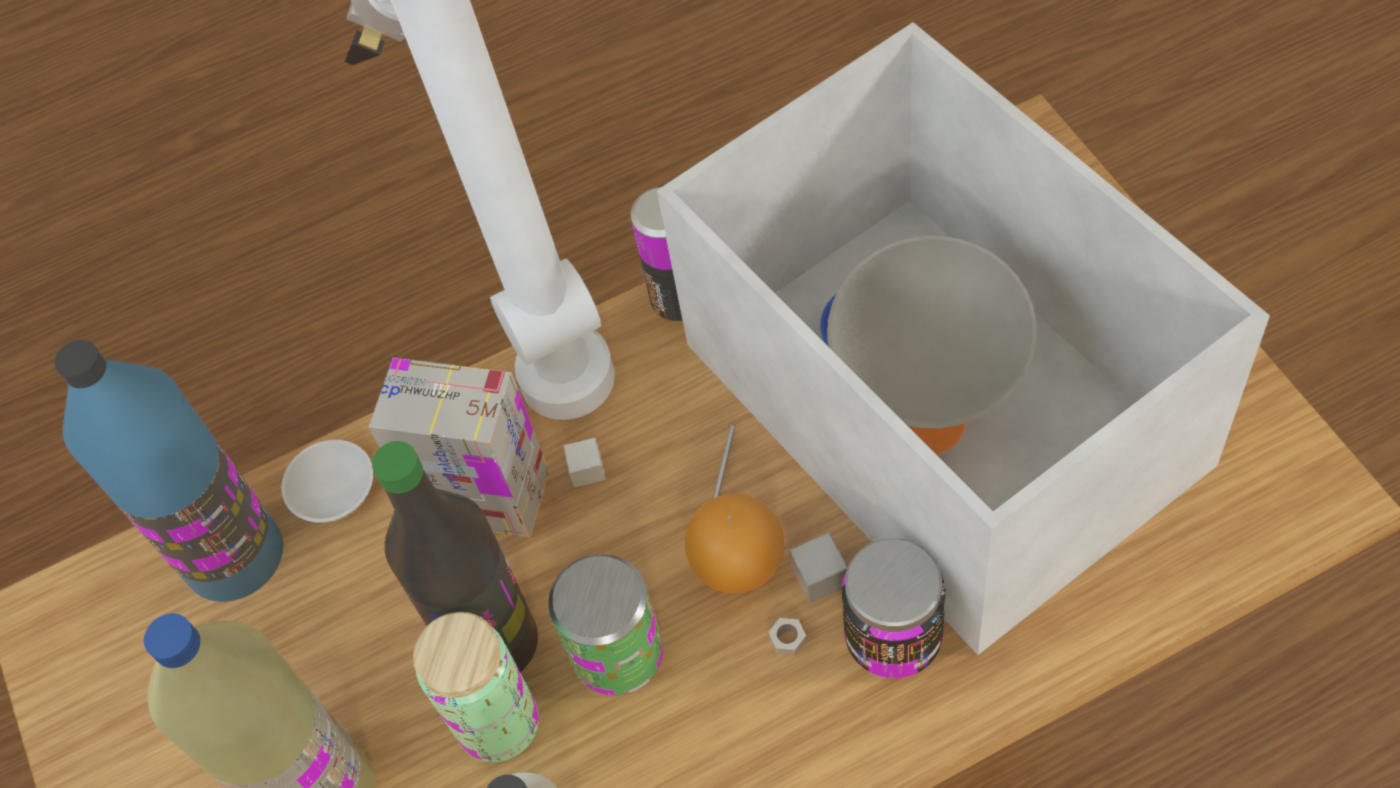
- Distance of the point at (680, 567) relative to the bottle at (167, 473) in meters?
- 0.41 meters
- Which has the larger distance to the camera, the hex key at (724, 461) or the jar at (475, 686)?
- The hex key
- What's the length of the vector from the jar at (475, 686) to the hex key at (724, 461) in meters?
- 0.33 meters
